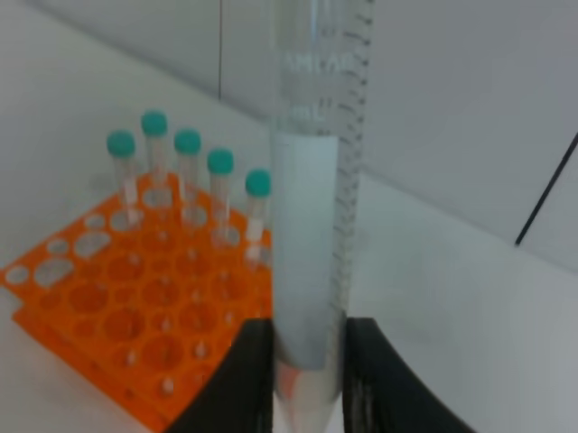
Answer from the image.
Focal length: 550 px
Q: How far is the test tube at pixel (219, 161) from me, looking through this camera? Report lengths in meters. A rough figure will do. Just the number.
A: 0.43
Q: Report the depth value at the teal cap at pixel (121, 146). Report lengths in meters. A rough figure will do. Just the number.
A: 0.43
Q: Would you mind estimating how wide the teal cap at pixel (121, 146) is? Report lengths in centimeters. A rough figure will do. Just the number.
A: 2
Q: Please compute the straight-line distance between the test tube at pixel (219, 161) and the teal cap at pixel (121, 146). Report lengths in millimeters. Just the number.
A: 79
